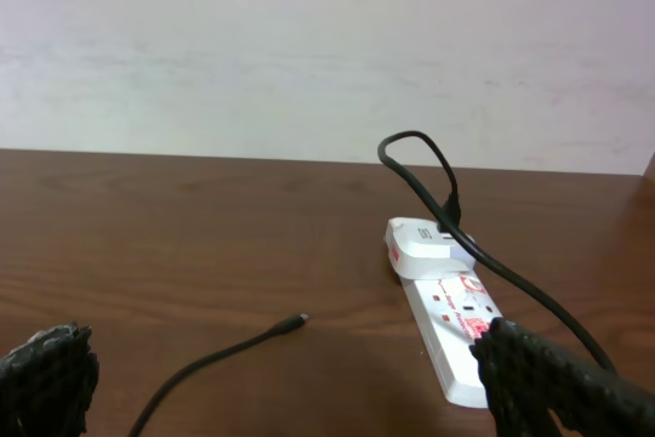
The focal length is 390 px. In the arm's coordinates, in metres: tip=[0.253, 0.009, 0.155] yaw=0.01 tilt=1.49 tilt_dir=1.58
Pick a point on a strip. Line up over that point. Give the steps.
Strip: pixel (444, 302)
Where the gripper would land: below the image
Gap right in the image ≈ 0.132 m
Gap up in the image ≈ 0.169 m
Image right, in the arm's axes = (cos(yaw), sin(yaw)) = (cos(0.01), sin(0.01)) = (1.000, 0.010)
Image up, in the arm's axes = (-sin(yaw), cos(yaw)) = (-0.010, 1.000)
Move = gap right × image right + gap up × image up = 0.132 × (1.000, 0.010) + 0.169 × (-0.010, 1.000) = (0.130, 0.170) m
Target = tip + move = (0.253, 0.009) + (0.130, 0.170) = (0.383, 0.179) m
Distance to move = √(0.130² + 0.170²) = 0.214 m
Lined up already (within 0.02 m)? 0.214 ≥ 0.02, so no
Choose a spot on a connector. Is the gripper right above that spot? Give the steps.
Connector: pixel (296, 321)
Where the gripper would land: below the image
Gap right in the image ≈ 0.018 m
Gap up in the image ≈ 0.169 m
Image right, in the arm's axes = (cos(yaw), sin(yaw)) = (cos(0.01), sin(0.01)) = (1.000, 0.010)
Image up, in the arm's axes = (-sin(yaw), cos(yaw)) = (-0.010, 1.000)
Move = gap right × image right + gap up × image up = 0.018 × (1.000, 0.010) + 0.169 × (-0.010, 1.000) = (0.016, 0.169) m
Target = tip + move = (0.253, 0.009) + (0.016, 0.169) = (0.269, 0.178) m
Distance to move = √(0.016² + 0.169²) = 0.170 m
Lined up (within 0.02 m)? 0.170 ≥ 0.02, so no
